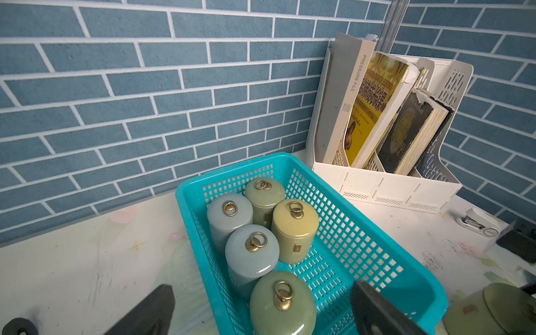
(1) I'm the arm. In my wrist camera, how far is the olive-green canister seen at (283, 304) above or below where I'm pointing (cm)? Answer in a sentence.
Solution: Aligning the fingers with the olive-green canister seen at (283, 304), as seen in the wrist camera, takes a vertical move of 13.2 centimeters down.
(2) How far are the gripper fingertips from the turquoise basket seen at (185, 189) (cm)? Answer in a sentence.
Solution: The separation between the fingertips and the turquoise basket seen at (185, 189) measures 28.5 centimeters.
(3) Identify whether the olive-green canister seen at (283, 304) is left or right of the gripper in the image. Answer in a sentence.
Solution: Horizontally, the olive-green canister seen at (283, 304) is offset from the gripper to the right.
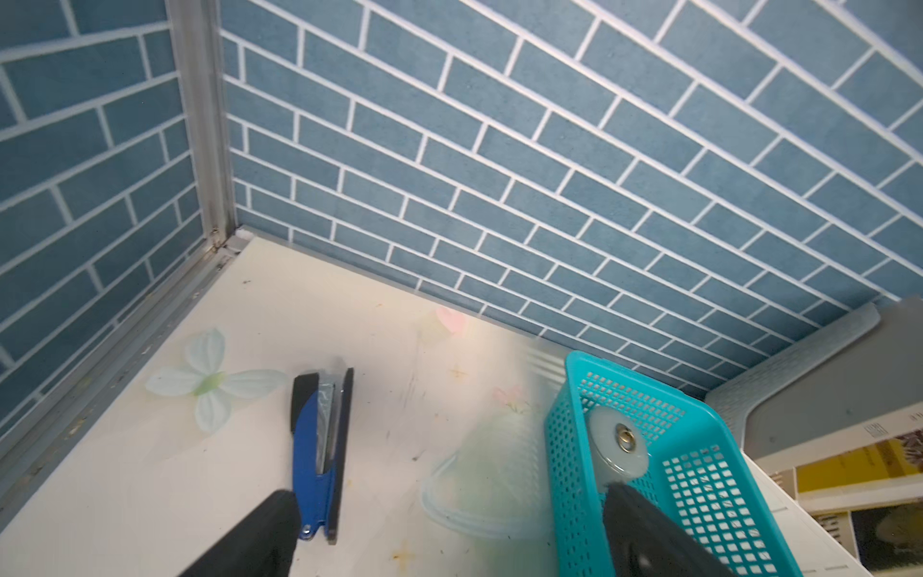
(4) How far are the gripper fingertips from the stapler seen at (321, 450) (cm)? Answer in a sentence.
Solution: The separation between the fingertips and the stapler seen at (321, 450) measures 26.3 centimeters.
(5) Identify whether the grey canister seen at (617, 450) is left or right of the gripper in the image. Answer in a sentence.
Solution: Horizontally, the grey canister seen at (617, 450) is offset from the gripper to the right.
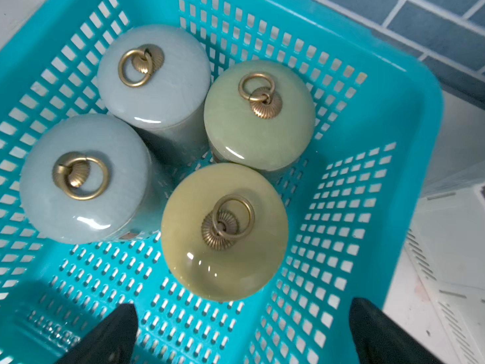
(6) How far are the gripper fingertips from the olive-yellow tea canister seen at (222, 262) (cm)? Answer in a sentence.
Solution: The separation between the fingertips and the olive-yellow tea canister seen at (222, 262) measures 3.5 centimeters.
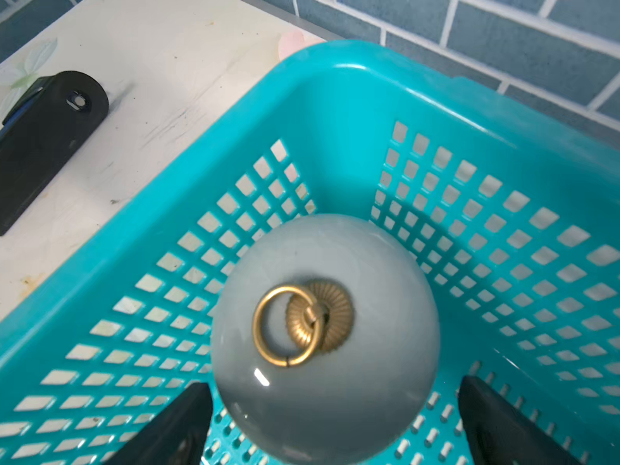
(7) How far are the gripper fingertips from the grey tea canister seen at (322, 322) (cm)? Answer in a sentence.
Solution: The separation between the fingertips and the grey tea canister seen at (322, 322) measures 3.2 centimeters.
